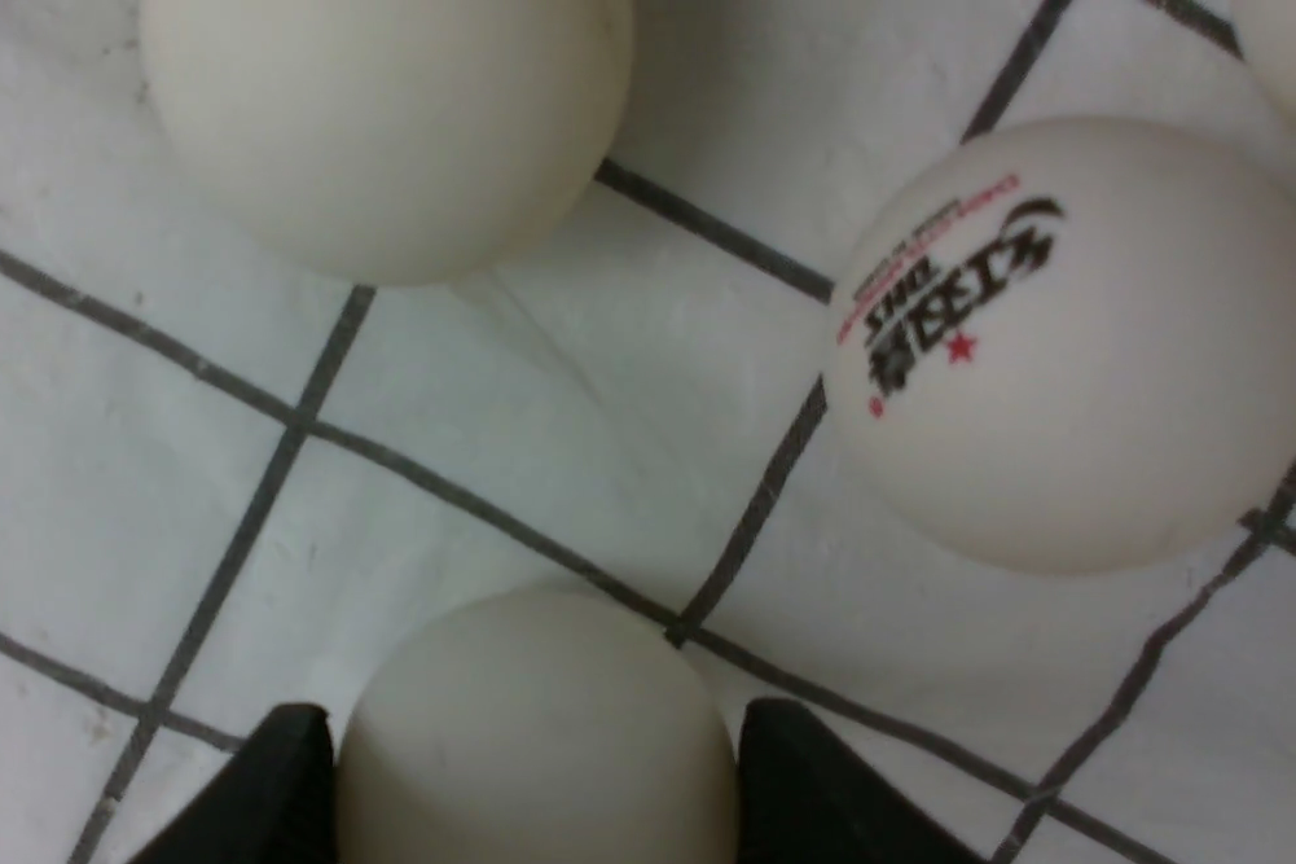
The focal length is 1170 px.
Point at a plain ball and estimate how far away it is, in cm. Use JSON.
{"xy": [391, 127], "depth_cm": 9.1}
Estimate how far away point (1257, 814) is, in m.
0.138
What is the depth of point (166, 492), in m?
0.130
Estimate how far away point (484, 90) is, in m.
0.090
